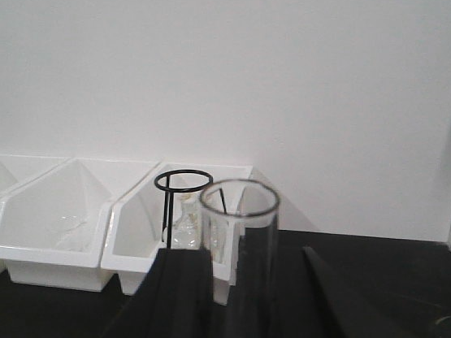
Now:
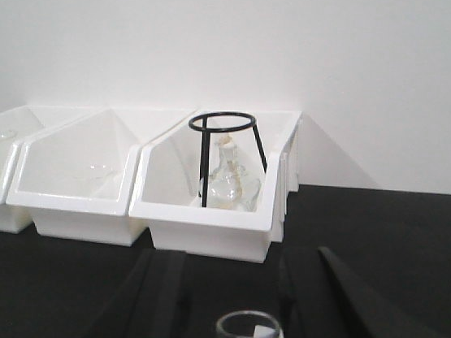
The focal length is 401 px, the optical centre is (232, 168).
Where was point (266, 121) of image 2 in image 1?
[221, 174]
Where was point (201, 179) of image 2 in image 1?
[165, 230]
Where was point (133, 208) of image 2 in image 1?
[105, 260]
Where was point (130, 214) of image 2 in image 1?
[102, 266]
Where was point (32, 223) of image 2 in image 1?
[5, 271]
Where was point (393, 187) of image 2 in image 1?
[330, 231]
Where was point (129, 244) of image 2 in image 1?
[99, 290]
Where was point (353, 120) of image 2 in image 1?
[296, 174]
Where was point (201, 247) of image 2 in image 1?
hidden
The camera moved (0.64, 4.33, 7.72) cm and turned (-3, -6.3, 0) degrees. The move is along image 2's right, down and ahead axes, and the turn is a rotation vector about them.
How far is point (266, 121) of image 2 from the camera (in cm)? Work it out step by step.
Match in image 1: (221, 174)
Lens distortion: small
Without the rotation = (221, 174) rotated by (3, 6.3, 0) degrees = (265, 153)
Shift in y = 153 - 121 = 32 px
Pixels from centre = 153 - 168 = -15 px
Depth = (focal length × move down - pixels from centre × move ahead) / shift = (401 × 4.33 - (-15) × 7.72) / 32 = (1736.33 - (-115.8)) / 32 = 1852.13 / 32 = 57.9 cm
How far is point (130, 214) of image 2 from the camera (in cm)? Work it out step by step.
Match in image 1: (102, 266)
Lens distortion: small
Without the rotation = (102, 266) rotated by (3, 6.3, 0) degrees = (150, 242)
Shift in y = 242 - 214 = 28 px
Pixels from centre = 242 - 168 = 74 px
Depth = (focal length × move down - pixels from centre × move ahead) / shift = (401 × 4.33 - 74 × 7.72) / 28 = (1736.33 - 571.28) / 28 = 1165.05 / 28 = 41.6 cm
